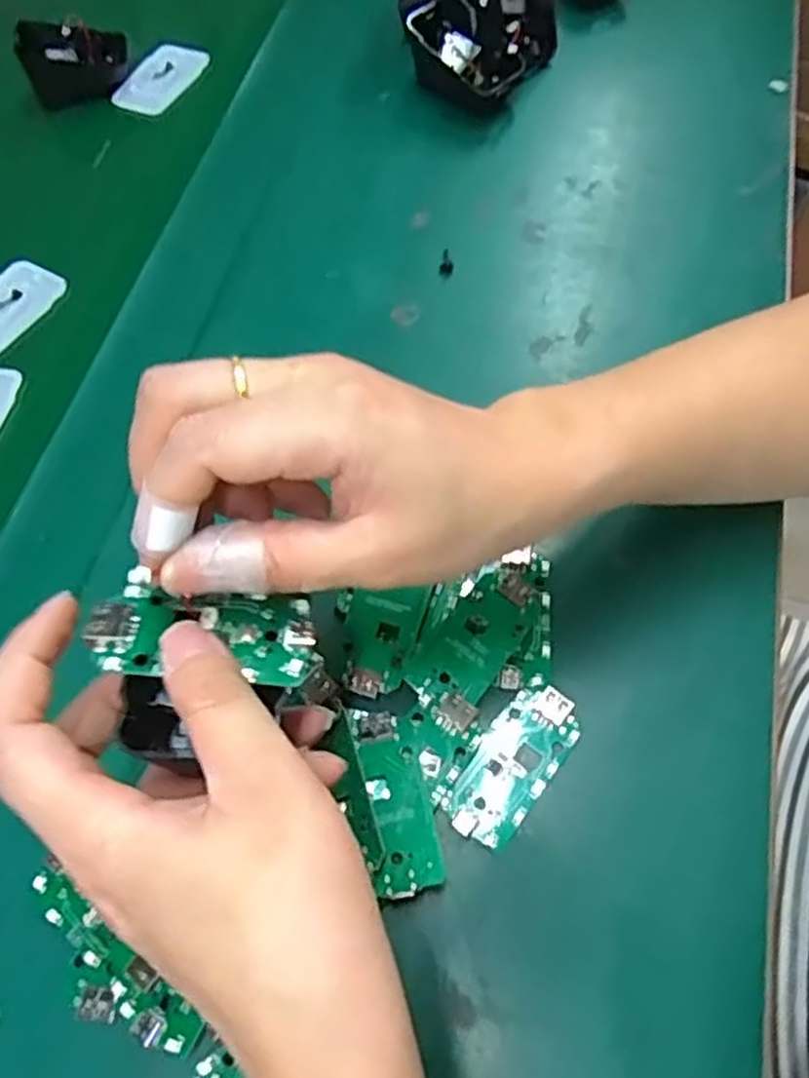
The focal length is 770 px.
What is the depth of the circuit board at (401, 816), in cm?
28.3
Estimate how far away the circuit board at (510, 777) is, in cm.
29.6
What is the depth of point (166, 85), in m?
0.533
